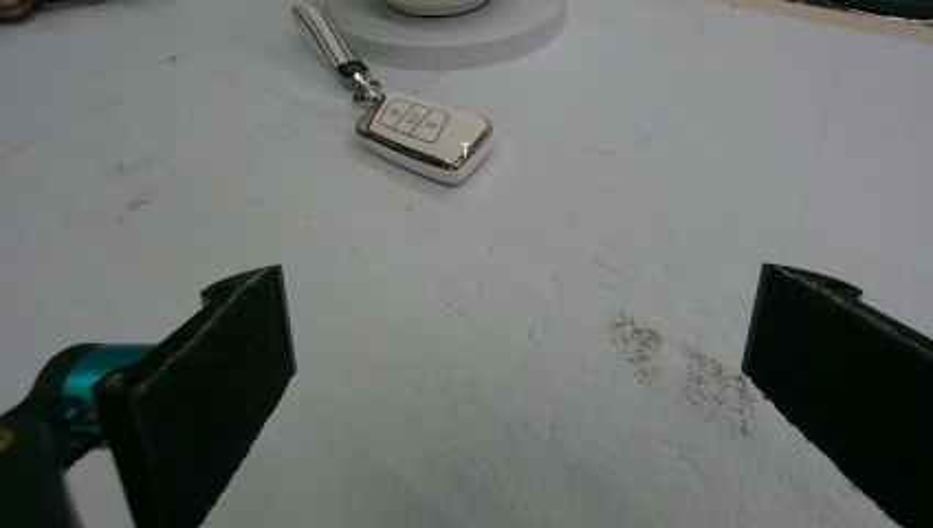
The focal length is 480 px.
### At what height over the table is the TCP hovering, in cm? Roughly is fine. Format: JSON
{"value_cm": 5}

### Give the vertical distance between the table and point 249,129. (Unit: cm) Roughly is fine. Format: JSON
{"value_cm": 0}

